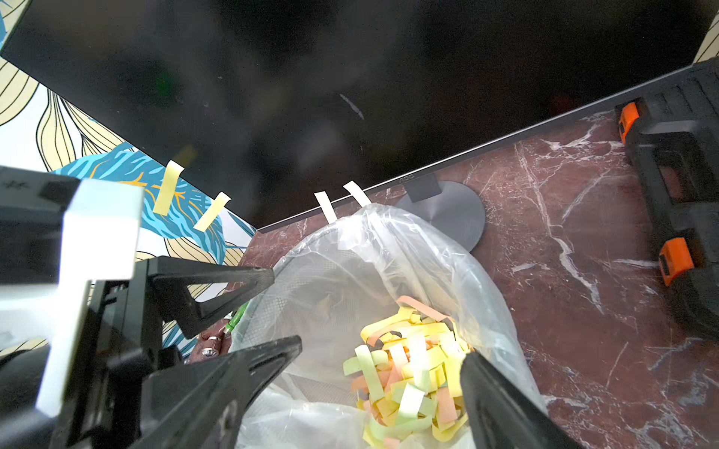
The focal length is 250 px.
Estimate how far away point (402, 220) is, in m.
0.219
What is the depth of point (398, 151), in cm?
34.5
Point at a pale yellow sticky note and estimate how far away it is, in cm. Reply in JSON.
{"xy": [166, 195], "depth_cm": 36.3}
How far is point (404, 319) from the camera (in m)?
0.374
